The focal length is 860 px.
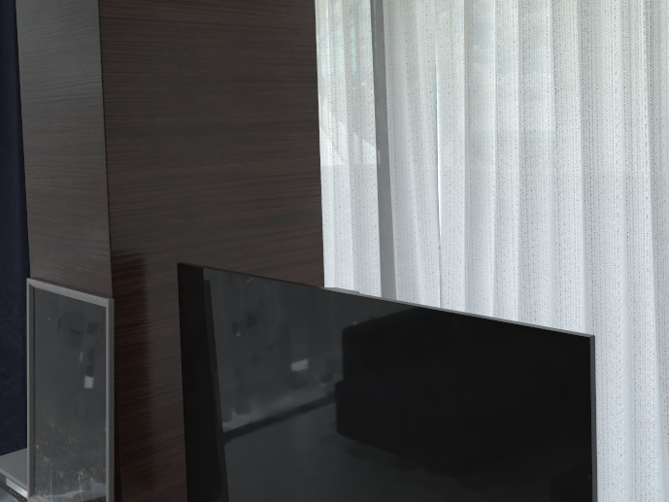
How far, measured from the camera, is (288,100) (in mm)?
2704

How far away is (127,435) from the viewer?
94.9 inches

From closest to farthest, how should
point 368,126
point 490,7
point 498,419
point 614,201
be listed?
point 498,419 → point 614,201 → point 490,7 → point 368,126

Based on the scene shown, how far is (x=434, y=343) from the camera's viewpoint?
1.73 m

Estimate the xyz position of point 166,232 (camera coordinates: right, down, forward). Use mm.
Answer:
(-477, -53, 2432)

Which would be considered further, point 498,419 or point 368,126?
point 368,126

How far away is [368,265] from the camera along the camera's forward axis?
12.3ft

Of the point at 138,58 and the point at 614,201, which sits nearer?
the point at 138,58

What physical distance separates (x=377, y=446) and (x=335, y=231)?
79.0 inches

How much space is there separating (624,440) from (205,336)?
1.56 meters

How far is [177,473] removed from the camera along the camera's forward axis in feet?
8.34

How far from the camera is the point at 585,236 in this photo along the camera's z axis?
9.59 feet

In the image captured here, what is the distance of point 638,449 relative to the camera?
9.66ft

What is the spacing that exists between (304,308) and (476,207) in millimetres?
1413

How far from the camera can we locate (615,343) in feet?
9.78

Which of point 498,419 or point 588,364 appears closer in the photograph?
point 588,364

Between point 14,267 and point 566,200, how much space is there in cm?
239

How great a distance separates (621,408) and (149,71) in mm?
1933

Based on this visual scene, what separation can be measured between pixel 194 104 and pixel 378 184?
1.30m

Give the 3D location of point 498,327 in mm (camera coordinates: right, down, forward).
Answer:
(303, 140, 1617)

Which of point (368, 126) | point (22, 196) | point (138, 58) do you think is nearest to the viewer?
point (138, 58)

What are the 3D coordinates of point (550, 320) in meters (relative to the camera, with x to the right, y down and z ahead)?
(0.77, 0.25, 3.14)

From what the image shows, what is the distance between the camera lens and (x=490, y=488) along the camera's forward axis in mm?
1686
